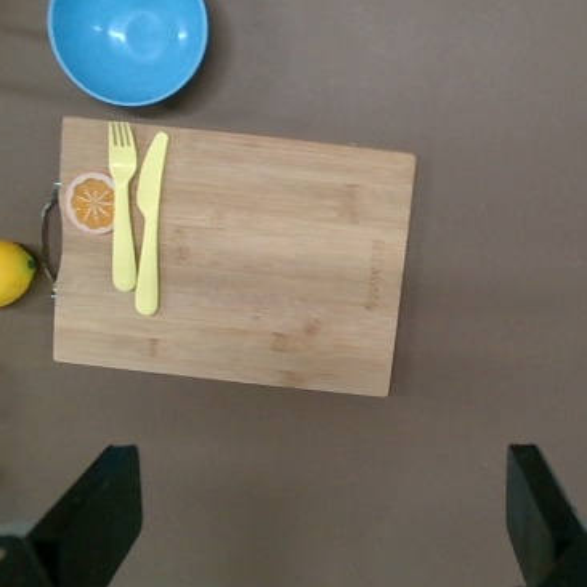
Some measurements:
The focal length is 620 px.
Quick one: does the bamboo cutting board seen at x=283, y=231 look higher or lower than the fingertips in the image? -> In the image, the bamboo cutting board seen at x=283, y=231 appears higher than the fingertips.
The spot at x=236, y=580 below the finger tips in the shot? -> Yes.
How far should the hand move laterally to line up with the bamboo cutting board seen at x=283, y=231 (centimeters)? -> Looks like 6.6 cm left.
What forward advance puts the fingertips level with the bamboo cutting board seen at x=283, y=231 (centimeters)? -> 42.2 cm forward.
